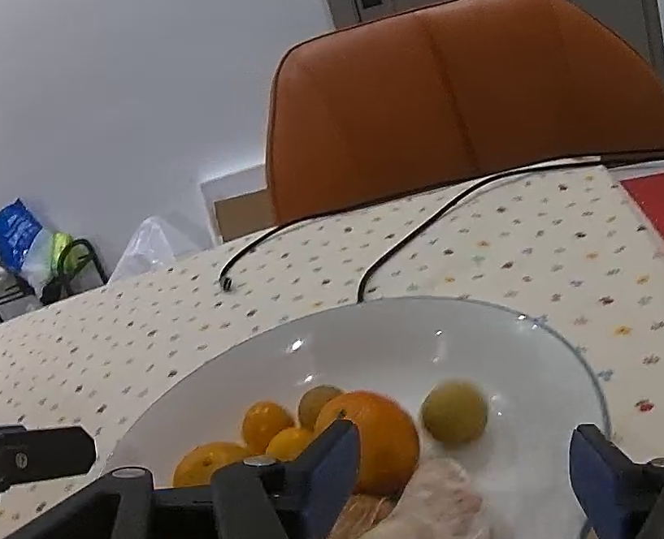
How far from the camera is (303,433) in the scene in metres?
0.24

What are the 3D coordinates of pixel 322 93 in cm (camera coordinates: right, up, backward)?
(-1.5, 18.4, -62.4)

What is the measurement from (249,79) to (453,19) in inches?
43.46

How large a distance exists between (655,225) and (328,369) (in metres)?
0.24

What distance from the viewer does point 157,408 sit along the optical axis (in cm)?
27.7

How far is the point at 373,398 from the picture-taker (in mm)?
226

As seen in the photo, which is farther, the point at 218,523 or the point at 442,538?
the point at 442,538

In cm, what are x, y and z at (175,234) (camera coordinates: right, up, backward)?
(-47.0, 10.6, -177.9)

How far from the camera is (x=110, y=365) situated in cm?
42.6

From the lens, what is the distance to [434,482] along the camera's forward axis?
0.20 metres

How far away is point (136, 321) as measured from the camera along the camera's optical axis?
49.0 cm

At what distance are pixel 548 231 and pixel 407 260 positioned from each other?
98 millimetres

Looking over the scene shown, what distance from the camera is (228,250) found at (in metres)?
0.55

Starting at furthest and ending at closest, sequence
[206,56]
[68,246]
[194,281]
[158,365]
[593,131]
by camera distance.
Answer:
1. [68,246]
2. [206,56]
3. [593,131]
4. [194,281]
5. [158,365]

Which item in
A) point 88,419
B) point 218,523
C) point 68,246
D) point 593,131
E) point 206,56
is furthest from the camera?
point 68,246

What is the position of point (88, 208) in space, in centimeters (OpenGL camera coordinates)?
(-82.6, 20.6, -192.6)

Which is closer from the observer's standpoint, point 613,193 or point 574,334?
point 574,334

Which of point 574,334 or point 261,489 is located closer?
point 261,489

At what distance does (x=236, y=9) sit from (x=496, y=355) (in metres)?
1.60

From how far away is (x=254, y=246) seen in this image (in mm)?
538

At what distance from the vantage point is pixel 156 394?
366 mm

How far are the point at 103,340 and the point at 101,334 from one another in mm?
13

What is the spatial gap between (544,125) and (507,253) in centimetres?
34.2
